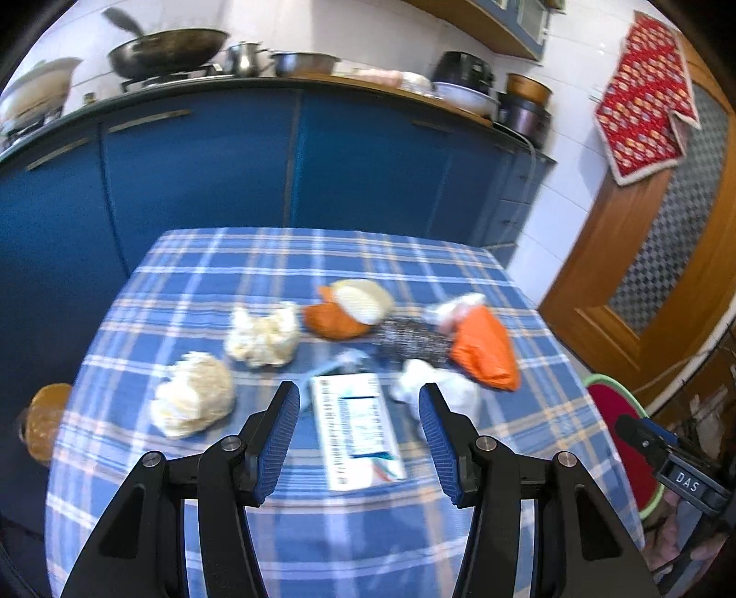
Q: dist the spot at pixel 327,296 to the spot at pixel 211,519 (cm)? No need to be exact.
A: 26
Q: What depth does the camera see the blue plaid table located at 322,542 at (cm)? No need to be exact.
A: 14
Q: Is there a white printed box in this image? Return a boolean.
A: True
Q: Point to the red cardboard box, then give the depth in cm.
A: Not in the image
